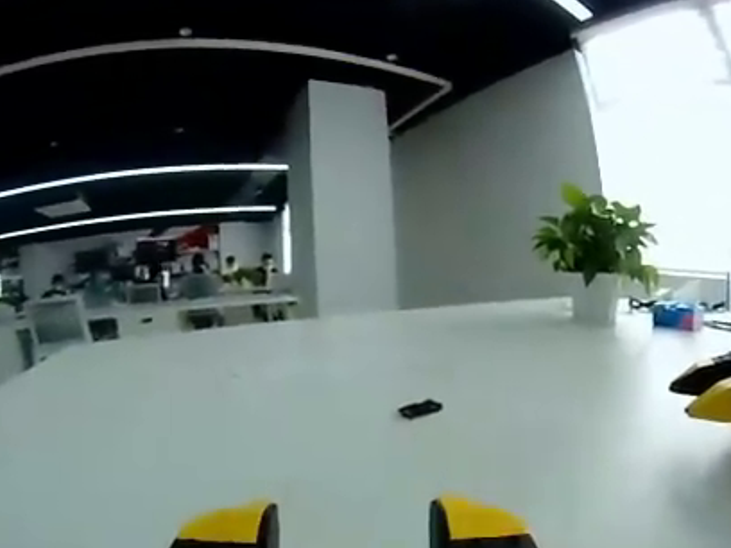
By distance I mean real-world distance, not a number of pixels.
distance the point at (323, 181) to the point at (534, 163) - 148 centimetres
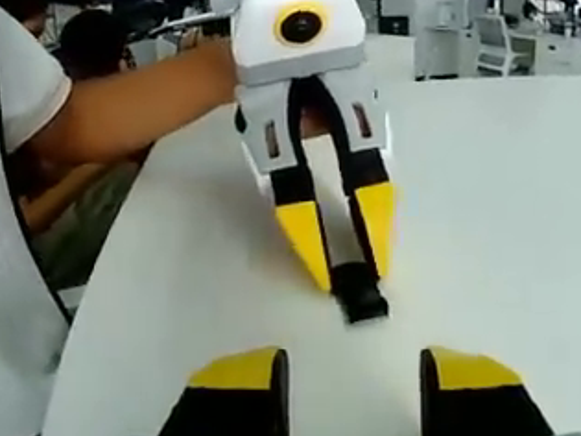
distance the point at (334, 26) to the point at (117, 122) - 25 centimetres
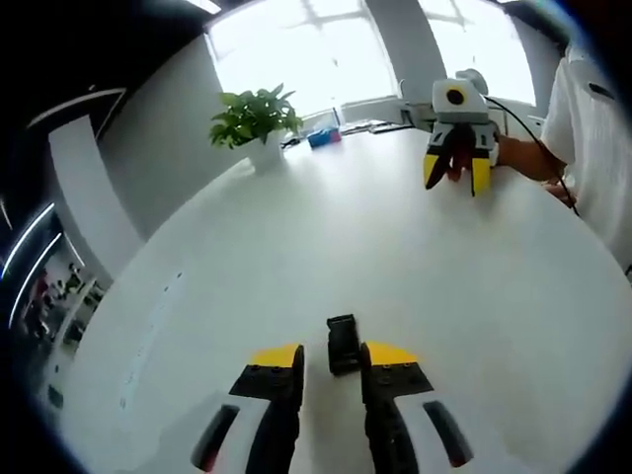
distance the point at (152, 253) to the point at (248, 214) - 38 centimetres
